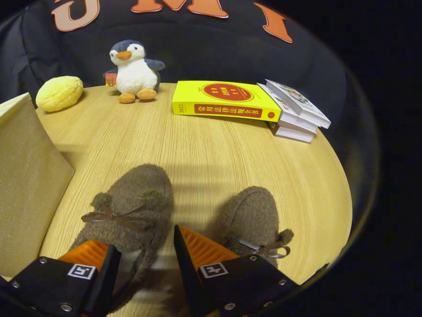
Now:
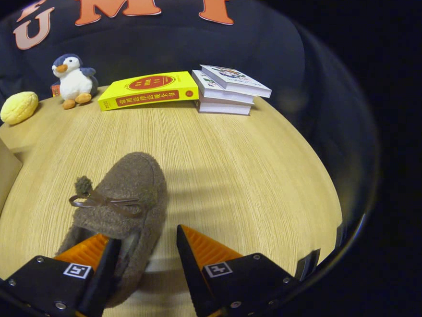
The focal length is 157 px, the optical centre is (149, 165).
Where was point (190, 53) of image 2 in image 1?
[252, 63]
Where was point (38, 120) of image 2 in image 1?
[86, 112]
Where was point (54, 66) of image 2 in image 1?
[114, 51]
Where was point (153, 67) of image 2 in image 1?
[216, 71]
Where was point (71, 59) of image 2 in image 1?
[136, 47]
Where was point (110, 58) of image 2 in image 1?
[170, 54]
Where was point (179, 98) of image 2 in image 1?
[260, 117]
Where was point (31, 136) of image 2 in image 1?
[80, 131]
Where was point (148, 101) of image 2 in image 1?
[230, 114]
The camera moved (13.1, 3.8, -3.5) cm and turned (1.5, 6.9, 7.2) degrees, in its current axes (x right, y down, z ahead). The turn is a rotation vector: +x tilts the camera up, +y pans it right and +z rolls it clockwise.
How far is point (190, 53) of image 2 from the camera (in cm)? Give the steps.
Match in image 1: (252, 63)
Lens distortion: too large to triangulate
Depth ~ 46.9 cm
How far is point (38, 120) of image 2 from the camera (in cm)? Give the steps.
Match in image 1: (86, 112)
Lens distortion: too large to triangulate
Depth ~ 43.0 cm
